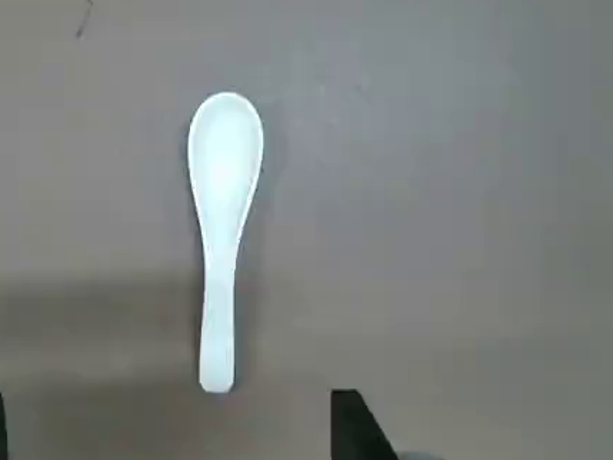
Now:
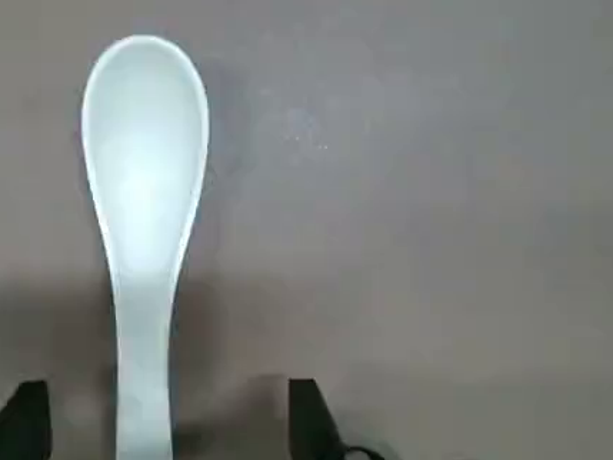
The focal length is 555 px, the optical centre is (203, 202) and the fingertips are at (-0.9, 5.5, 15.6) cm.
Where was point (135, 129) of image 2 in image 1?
[218, 156]
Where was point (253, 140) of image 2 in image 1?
[291, 158]
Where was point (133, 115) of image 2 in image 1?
[218, 146]
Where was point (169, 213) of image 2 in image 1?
[235, 205]
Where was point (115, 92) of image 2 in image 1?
[207, 130]
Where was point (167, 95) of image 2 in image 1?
[239, 133]
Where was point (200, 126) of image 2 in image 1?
[257, 153]
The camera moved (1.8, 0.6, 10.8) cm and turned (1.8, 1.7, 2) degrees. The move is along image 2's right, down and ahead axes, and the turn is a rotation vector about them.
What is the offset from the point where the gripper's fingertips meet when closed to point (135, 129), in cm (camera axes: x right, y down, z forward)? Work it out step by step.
Match in image 1: (218, 156)
Lens distortion: small
Corrected for the turn = (218, 156) rotated by (-1.8, -1.7, -2) degrees = (200, 173)
Shift in x = 200 - 135 = 65 px
Pixels from centre = 200 - 203 = -3 px
Depth = (focal length * move right - pixels from centre * move ahead) / shift = (555 * 1.8 - (-3) * 10.8) / 65 = (999 - (-32.4)) / 65 = 1031.4 / 65 = 15.9 cm
Right of the camera = (x - centre x) * depth / focal length = (135 - 203) * 15.9 / 555 = -1.9 cm
Down from the camera = (y - centre y) * depth / focal length = (129 - 202) * 15.9 / 555 = -2.1 cm
From the fingertips = (right, down, depth) - fingertips = (-1.9, -2.1, 15.9) - (-0.9, 5.5, 15.6) = (-1.0, -7.6, 0.3) cm
Would closing now pinch that exact spot? no
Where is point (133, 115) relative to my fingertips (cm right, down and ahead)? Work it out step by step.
Match in image 1: (218, 146)
Lens distortion: small
Corrected for the turn = (218, 146) rotated by (-1.8, -1.7, -2) degrees = (200, 163)
Shift in x = 200 - 133 = 67 px
Pixels from centre = 200 - 203 = -3 px
Depth = (focal length * move right - pixels from centre * move ahead) / shift = (555 * 1.8 - (-3) * 10.8) / 67 = (999 - (-32.4)) / 67 = 1031.4 / 67 = 15.4 cm
Right of the camera = (x - centre x) * depth / focal length = (133 - 203) * 15.4 / 555 = -1.9 cm
Down from the camera = (y - centre y) * depth / focal length = (115 - 202) * 15.4 / 555 = -2.4 cm
From the fingertips = (right, down, depth) - fingertips = (-1.9, -2.4, 15.4) - (-0.9, 5.5, 15.6) = (-1.0, -7.9, -0.2) cm
Would closing now pinch that exact spot? no
